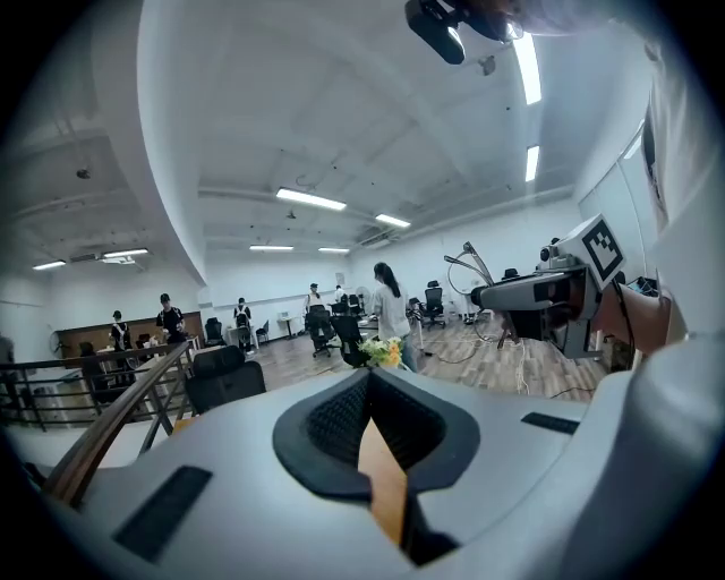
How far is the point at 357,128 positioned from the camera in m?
2.03

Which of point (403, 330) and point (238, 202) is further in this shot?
point (238, 202)

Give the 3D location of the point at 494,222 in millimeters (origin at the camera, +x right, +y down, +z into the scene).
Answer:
(3725, -1857, 4028)

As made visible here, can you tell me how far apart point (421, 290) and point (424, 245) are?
1.50 m

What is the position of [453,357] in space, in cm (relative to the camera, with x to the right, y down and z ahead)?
(146.1, 114.4, 249.3)

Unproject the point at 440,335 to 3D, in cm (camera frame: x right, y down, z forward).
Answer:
(173.3, 110.7, 363.6)

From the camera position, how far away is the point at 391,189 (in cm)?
388.4

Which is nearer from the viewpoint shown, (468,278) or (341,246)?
(468,278)

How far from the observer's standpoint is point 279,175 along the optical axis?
102.90 inches

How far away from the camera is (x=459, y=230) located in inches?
183.67

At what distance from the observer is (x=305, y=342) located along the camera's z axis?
15.997ft

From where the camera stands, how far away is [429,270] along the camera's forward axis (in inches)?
208.34

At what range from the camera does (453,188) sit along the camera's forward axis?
4.03m

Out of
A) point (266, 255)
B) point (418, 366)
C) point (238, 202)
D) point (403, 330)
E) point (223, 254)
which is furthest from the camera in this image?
point (266, 255)

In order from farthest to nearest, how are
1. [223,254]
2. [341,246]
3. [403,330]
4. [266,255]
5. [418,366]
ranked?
[341,246]
[266,255]
[223,254]
[418,366]
[403,330]

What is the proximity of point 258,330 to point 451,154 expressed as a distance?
273.43 inches

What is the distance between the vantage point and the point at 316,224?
16.503 feet

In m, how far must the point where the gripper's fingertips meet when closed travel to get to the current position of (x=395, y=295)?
1.69

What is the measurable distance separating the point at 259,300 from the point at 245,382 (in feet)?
16.33

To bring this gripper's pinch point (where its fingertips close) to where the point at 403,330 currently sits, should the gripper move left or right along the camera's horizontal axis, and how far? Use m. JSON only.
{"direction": "right", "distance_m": 0.425}

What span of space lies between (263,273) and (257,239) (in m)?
1.23

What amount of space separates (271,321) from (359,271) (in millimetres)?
3817

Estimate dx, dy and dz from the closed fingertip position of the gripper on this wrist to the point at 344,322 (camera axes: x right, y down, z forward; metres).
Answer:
(-0.250, 0.389, 2.022)

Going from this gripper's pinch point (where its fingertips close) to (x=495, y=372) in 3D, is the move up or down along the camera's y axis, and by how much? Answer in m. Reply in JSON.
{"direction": "down", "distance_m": 1.044}

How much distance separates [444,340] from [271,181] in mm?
4690

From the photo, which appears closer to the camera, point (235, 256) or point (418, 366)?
point (418, 366)

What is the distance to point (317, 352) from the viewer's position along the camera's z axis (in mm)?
3722
